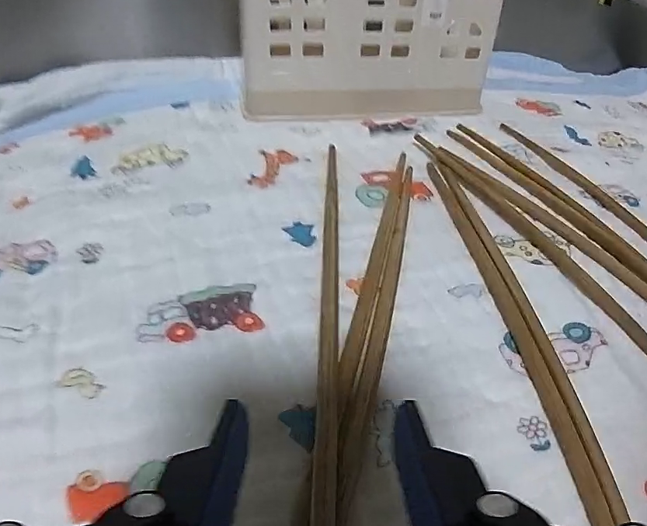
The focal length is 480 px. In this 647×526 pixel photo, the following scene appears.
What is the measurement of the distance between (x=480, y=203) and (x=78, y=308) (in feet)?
0.728

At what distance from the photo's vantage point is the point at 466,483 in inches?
3.29

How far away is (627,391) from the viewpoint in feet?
0.578

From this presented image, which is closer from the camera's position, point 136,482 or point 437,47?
point 136,482

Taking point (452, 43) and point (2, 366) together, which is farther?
point (452, 43)

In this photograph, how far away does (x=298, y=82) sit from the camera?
319mm

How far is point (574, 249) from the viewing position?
0.244 m

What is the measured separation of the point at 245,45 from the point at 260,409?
24.2cm

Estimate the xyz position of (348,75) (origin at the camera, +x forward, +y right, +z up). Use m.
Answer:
(0.320, 0.018, 0.132)

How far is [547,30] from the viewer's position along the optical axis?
18.56 inches

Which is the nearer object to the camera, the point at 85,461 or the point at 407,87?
the point at 85,461

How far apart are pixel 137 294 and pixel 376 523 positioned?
0.142m

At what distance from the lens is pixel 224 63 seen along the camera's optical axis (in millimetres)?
390

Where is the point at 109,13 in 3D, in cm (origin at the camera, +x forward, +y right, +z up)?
(33.4, -17.8, 21.2)

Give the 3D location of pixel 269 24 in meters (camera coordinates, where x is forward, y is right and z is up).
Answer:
(0.287, -0.035, 0.158)

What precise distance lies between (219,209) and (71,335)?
4.14 inches

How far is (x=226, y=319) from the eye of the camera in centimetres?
19.8

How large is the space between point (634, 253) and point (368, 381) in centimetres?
18.0

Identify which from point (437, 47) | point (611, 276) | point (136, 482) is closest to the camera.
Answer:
point (136, 482)

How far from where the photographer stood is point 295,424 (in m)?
0.164

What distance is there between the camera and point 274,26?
0.288m

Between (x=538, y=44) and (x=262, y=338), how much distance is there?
0.495m

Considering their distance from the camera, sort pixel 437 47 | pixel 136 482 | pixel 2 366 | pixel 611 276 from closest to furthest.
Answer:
pixel 136 482 → pixel 2 366 → pixel 611 276 → pixel 437 47
